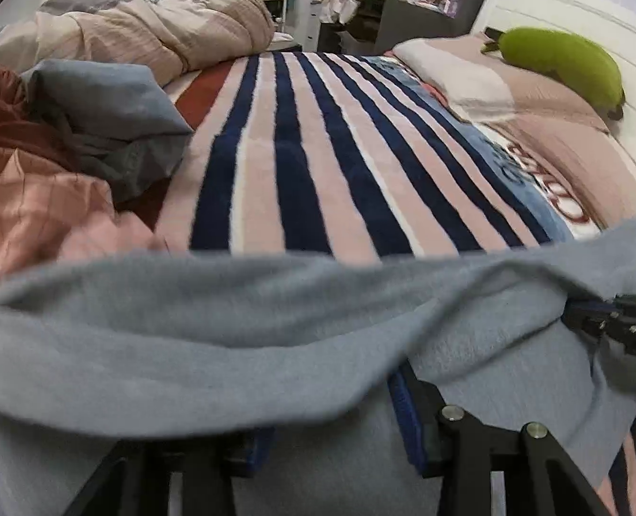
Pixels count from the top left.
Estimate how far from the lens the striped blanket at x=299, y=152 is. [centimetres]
Roughly 30.9 cm.
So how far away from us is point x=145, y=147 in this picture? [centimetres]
Roughly 20.3 cm.
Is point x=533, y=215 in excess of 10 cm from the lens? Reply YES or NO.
YES.
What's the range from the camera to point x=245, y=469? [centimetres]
Roughly 5.7 cm.
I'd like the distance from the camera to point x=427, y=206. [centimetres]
Roughly 26.5 cm.
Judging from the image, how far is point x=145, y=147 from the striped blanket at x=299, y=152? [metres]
Roughly 0.165 m.
